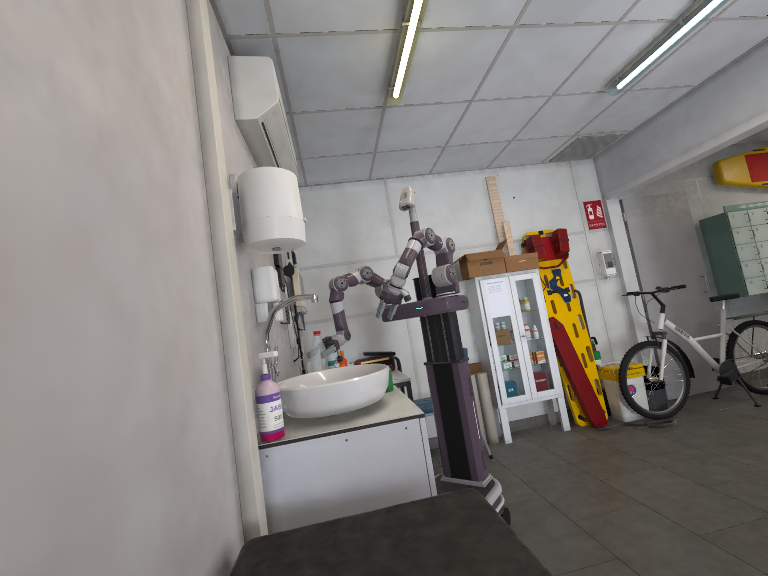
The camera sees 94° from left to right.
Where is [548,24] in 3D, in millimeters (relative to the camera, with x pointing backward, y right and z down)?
(-1837, 848, -1359)

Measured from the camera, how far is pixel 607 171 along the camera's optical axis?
3.607m

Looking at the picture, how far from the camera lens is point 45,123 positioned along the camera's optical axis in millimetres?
444

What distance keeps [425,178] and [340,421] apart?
2824mm

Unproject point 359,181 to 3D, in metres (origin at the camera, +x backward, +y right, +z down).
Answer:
(-3.413, -0.235, -1.021)

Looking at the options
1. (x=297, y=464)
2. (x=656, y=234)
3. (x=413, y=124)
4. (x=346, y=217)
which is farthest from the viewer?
(x=656, y=234)

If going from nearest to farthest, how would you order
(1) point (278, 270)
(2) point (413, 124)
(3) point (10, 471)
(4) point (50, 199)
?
(3) point (10, 471), (4) point (50, 199), (1) point (278, 270), (2) point (413, 124)

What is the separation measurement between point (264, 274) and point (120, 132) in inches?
34.38

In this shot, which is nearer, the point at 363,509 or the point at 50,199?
the point at 50,199

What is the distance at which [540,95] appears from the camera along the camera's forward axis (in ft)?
8.091

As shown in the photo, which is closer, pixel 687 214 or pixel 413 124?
pixel 413 124

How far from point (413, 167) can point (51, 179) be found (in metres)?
3.105

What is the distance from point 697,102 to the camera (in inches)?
105.84

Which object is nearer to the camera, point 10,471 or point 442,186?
point 10,471

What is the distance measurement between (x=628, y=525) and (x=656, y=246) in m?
2.942

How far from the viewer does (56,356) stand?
410mm

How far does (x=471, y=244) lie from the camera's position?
348.2cm

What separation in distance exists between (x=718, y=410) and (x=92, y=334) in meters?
4.247

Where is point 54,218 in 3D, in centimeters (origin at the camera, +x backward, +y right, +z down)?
(-43.7, -40.4, -8.5)

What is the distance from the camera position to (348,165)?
306.0cm

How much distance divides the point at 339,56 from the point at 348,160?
114.5cm

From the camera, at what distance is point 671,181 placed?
12.670 feet

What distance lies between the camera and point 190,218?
0.888 m
